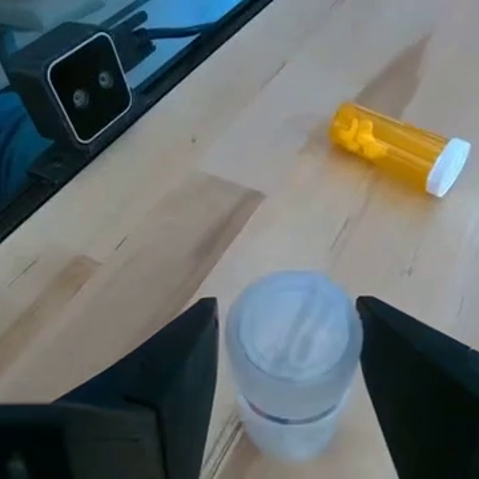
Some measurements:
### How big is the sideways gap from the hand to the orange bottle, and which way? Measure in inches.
right 2.6 in

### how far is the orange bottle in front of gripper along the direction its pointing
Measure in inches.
3.9 in

